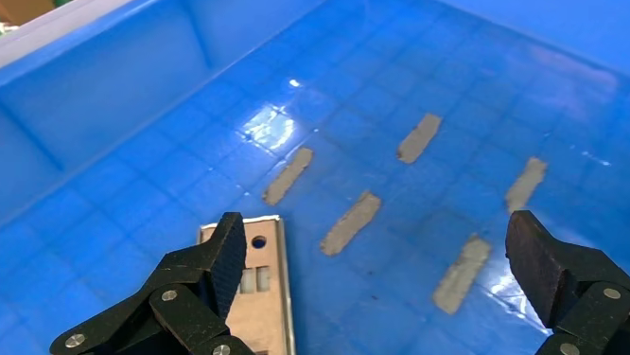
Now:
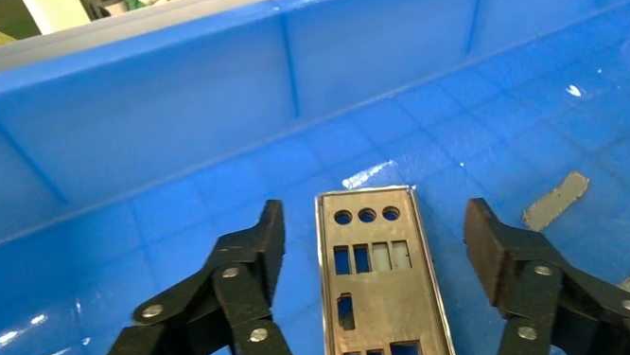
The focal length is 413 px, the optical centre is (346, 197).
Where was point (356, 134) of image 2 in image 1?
[122, 168]
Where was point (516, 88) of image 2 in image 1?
[257, 87]
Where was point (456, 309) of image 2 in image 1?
hidden
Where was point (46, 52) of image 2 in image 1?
out of view
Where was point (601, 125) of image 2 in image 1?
[324, 101]
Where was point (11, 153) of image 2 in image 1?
out of view
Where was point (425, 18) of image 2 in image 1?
[148, 54]
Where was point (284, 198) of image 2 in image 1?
[64, 244]
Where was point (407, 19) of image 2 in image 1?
[130, 60]
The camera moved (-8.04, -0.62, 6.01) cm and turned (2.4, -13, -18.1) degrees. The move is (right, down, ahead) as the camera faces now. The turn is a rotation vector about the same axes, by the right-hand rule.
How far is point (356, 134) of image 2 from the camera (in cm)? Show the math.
In image 1: (122, 168)
Lens distortion: small
Corrected for the turn = (122, 168) rotated by (-2.4, 13, 18.1) degrees = (246, 139)
Parallax in x = 246 - 356 = -110 px
Pixels from centre = 246 - 346 = -100 px
Depth = (focal length * move right - pixels from centre * move ahead) / parallax = (413 * (-8.04) - (-100) * 6.01) / (-110) = (-3320.52 - (-601)) / (-110) = -2719.52 / (-110) = 24.7 cm
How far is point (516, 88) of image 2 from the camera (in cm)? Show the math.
In image 1: (257, 87)
Lens distortion: small
Corrected for the turn = (257, 87) rotated by (-2.4, 13, 18.1) degrees = (386, 99)
Parallax in x = 386 - 516 = -130 px
Pixels from centre = 386 - 346 = 40 px
Depth = (focal length * move right - pixels from centre * move ahead) / parallax = (413 * (-8.04) - 40 * 6.01) / (-130) = (-3320.52 - 240.4) / (-130) = -3560.92 / (-130) = 27.4 cm
